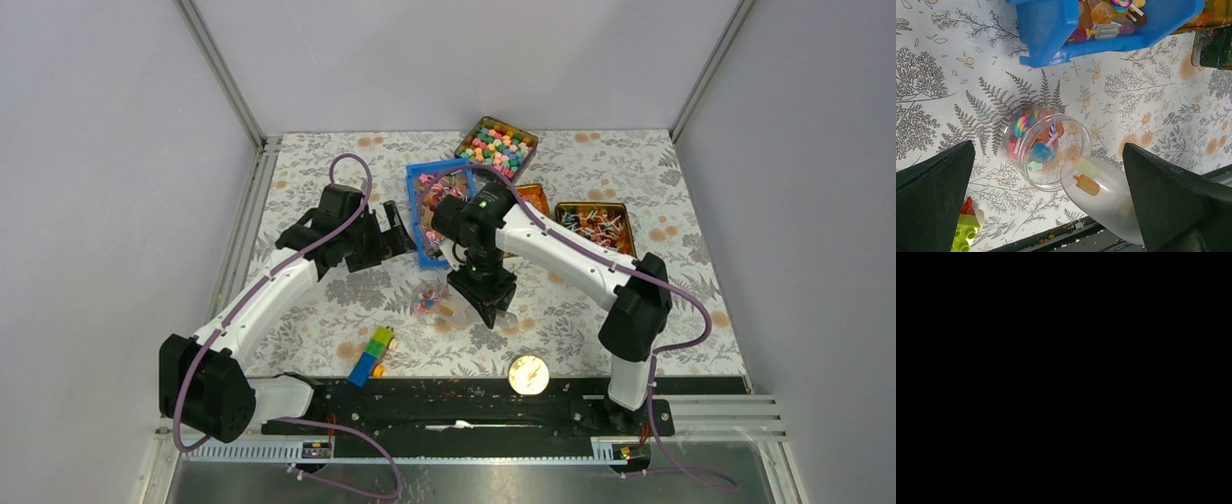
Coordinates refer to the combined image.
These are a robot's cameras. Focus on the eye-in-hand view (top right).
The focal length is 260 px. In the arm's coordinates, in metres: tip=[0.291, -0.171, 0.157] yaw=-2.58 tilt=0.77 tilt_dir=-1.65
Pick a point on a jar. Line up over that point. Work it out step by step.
Jar: at (1041, 150)
Where the gripper would land: (977, 100)
Gap right in the image ≈ 0.057 m
Gap up in the image ≈ -0.056 m
Image right, in the arm's axes = (cos(yaw), sin(yaw)) = (cos(-2.58), sin(-2.58)) = (-0.846, -0.533)
Image up, in the arm's axes = (-sin(yaw), cos(yaw)) = (0.533, -0.846)
Move = gap right · image right + gap up · image up = 0.057 · (-0.846, -0.533) + (-0.056) · (0.533, -0.846) = (-0.078, 0.017) m
Target = tip + move = (0.291, -0.171) + (-0.078, 0.017) = (0.213, -0.154) m
Length of the move = √((-0.078)² + 0.017²) = 0.080 m
Lined up to begin with (within 0.02 m)? 0.080 ≥ 0.02, so no
